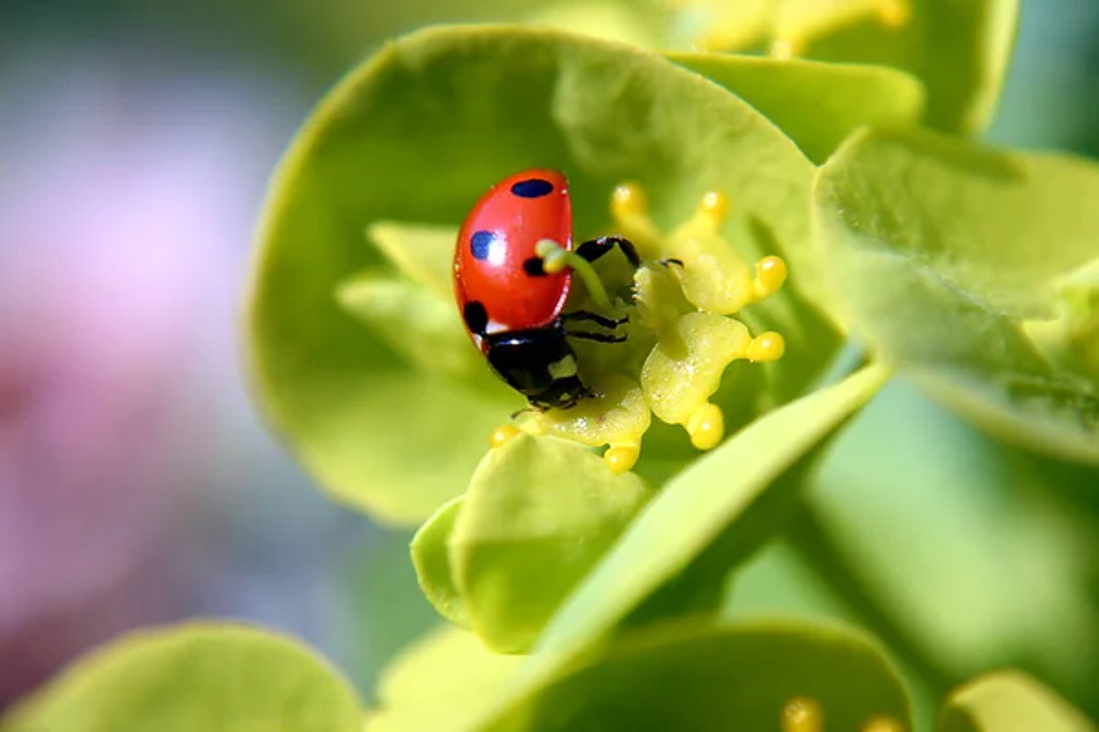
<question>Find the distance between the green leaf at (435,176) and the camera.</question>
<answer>6.7 centimeters</answer>
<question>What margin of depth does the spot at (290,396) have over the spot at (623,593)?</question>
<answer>2.1 centimeters</answer>
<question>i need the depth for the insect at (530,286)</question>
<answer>6.4 centimeters</answer>
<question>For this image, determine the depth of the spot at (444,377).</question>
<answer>7.0 centimeters</answer>
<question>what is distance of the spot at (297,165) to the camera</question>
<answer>6.6 centimeters</answer>
